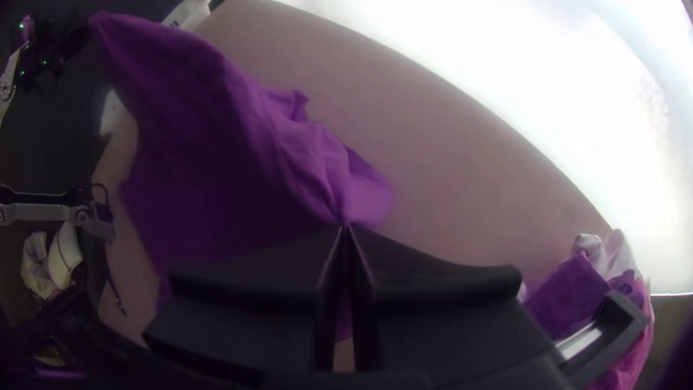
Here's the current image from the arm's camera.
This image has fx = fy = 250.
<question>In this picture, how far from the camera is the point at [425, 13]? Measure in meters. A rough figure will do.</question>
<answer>around 0.37 m</answer>
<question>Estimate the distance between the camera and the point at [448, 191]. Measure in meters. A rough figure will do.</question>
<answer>around 0.27 m</answer>
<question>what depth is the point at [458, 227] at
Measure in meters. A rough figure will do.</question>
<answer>around 0.26 m</answer>
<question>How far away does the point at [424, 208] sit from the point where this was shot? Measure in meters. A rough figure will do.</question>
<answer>around 0.27 m</answer>
